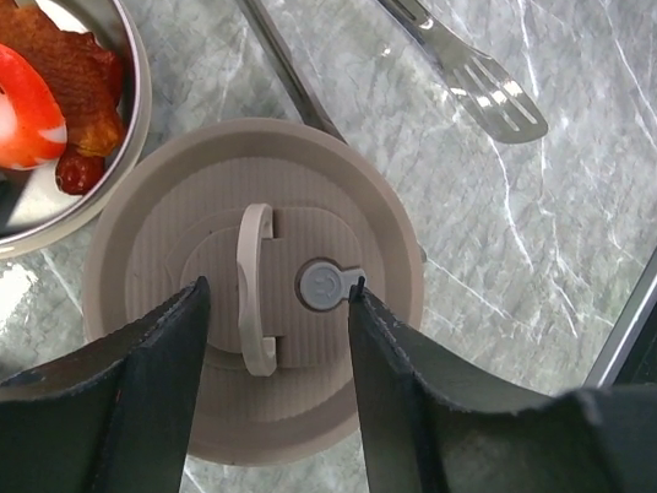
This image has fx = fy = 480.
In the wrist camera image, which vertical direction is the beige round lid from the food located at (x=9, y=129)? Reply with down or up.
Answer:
down
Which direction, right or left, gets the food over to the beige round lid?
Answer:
right
